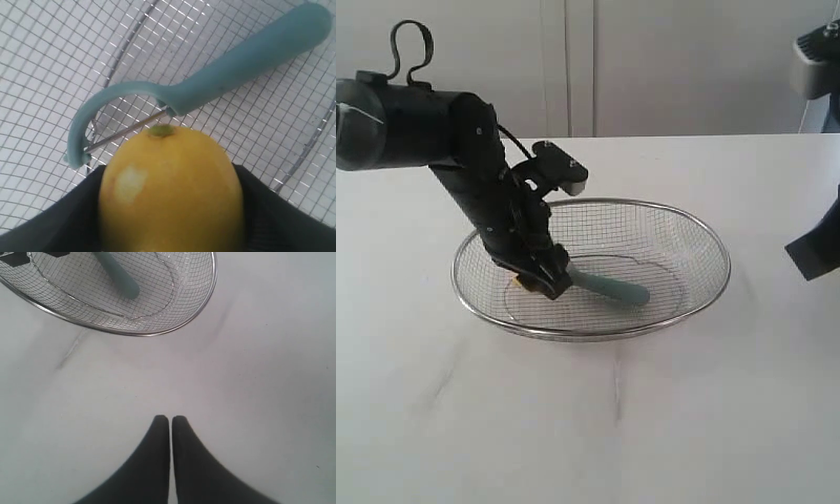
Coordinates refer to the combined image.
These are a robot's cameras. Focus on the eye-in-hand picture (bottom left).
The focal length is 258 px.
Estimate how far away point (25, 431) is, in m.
0.322
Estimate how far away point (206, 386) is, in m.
0.366
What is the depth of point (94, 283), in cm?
37.1
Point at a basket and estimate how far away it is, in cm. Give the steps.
Location: (207, 299)
Edge pixels: (17, 294), (211, 294)
Apparent size = 211 - 17 = 194 px
True size ≈ 22.4 cm
Distance from the camera = focal length · true size / apparent size = 258 · 22.4 / 194 = 29.8 cm
